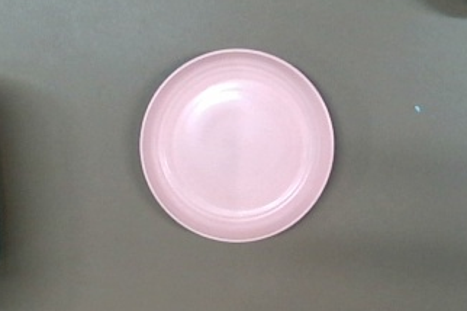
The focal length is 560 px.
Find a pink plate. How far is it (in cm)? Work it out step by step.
Location: (237, 127)
Edge pixels: (141, 146), (332, 146)
Size in pixels = 332 − 141 = 191 px
Physical size ≈ 20.0 cm
Distance = focal length × physical size / size in pixels = 560 × 20.0 / 191 = 58.6 cm
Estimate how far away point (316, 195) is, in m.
0.595
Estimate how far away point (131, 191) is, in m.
0.620
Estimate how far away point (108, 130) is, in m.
0.607
